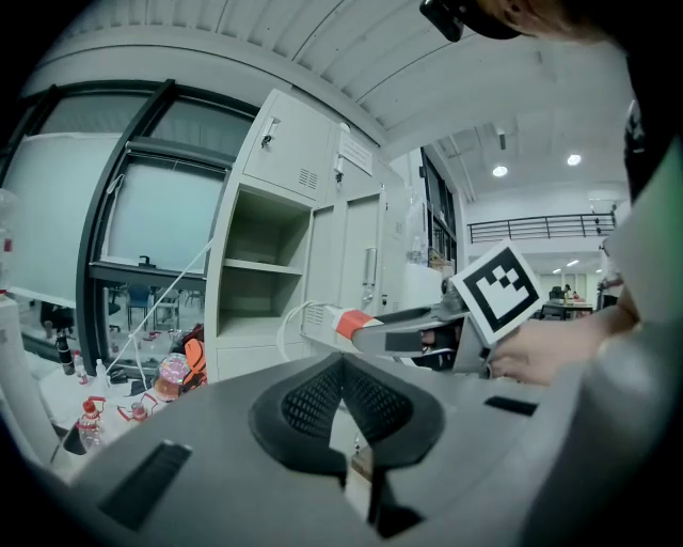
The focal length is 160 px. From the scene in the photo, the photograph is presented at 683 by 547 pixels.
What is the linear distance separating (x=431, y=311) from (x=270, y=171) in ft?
1.803

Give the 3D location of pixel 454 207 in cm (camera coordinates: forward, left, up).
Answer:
(505.2, -418.6, 244.9)

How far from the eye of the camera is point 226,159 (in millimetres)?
855

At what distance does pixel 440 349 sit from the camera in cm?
13.4

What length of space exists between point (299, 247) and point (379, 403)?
1.986 ft

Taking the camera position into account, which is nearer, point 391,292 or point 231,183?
point 231,183

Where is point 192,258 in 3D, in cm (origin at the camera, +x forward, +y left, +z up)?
(82.3, 96.4, 10.0)

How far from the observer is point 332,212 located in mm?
481

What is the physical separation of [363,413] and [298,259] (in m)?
0.579

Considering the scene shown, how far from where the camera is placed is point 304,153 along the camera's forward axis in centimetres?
49.9

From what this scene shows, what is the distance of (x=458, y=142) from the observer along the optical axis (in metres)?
3.088

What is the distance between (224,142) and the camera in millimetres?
890

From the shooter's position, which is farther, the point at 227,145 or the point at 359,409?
the point at 227,145

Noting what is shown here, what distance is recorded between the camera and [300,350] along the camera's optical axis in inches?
19.22

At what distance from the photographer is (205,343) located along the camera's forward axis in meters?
0.318

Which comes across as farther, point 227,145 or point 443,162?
point 443,162

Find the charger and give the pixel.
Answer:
[334, 315]

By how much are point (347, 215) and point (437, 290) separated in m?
1.052
